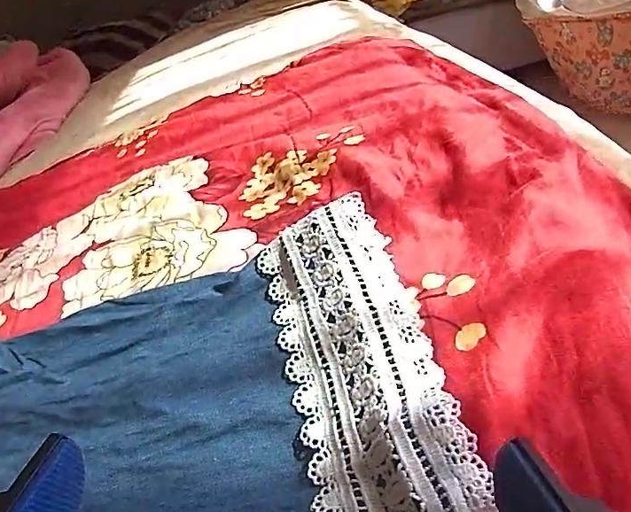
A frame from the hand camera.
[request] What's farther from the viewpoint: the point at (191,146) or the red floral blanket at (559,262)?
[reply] The point at (191,146), it's more distant.
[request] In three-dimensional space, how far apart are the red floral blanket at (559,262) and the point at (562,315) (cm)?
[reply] roughly 3.4 centimeters
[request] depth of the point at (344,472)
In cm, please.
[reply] About 20.8 centimeters.
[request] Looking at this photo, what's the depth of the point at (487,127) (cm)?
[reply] About 39.0 centimeters from the camera.
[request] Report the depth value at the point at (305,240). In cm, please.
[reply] Roughly 30.2 centimeters from the viewpoint.
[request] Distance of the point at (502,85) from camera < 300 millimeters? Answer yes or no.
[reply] no
